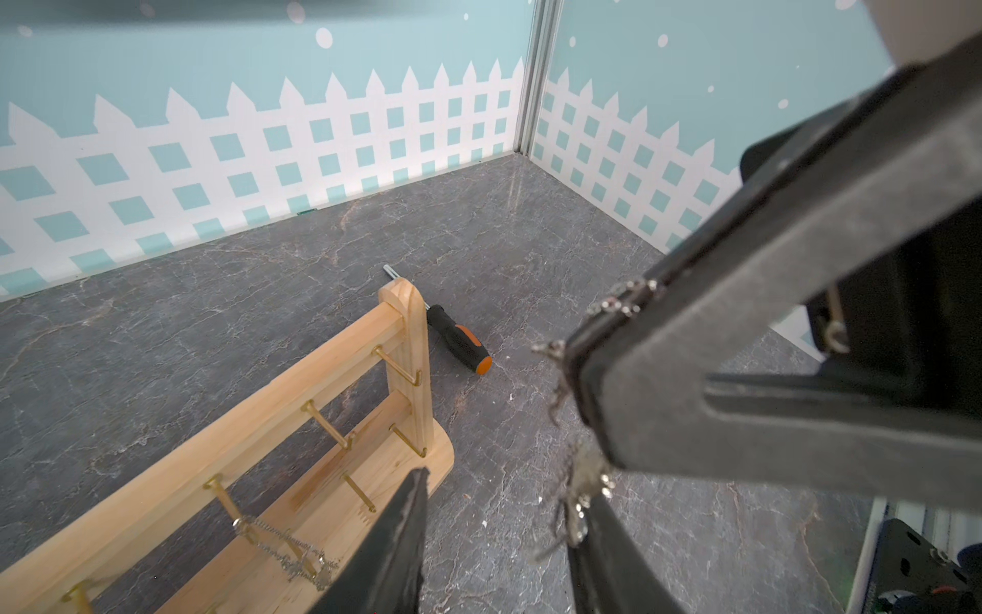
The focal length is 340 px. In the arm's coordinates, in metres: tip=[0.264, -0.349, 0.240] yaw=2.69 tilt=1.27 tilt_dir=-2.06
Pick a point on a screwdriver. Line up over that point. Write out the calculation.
Screwdriver: pixel (465, 346)
Where the gripper would land: (495, 491)
Offset right in the image ≈ -0.010 m
Offset up in the image ≈ 0.197 m
Image right, in the arm's axes = (cos(yaw), sin(yaw)) = (cos(2.69), sin(2.69)) = (-0.900, 0.436)
Image up, in the arm's axes = (-sin(yaw), cos(yaw)) = (-0.436, -0.900)
Move = offset right × image right + offset up × image up = -0.010 × (-0.900, 0.436) + 0.197 × (-0.436, -0.900) = (-0.077, -0.182) m
New position = tip + move = (0.264, -0.349) + (-0.077, -0.182) = (0.187, -0.531) m
Distance to move = √((-0.077)² + (-0.182)²) = 0.198 m
Lined up before the move (within 0.02 m)? 0.198 ≥ 0.02, so no
